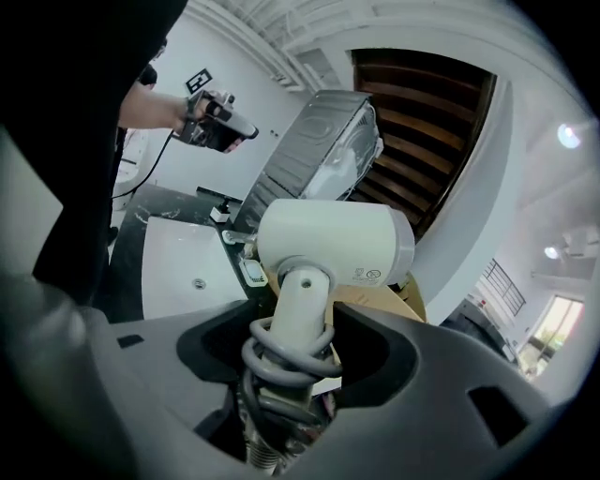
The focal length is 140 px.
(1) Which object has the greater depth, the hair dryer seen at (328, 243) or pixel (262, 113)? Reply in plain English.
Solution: Between the hair dryer seen at (328, 243) and pixel (262, 113), the one lying at greater depth is pixel (262, 113).
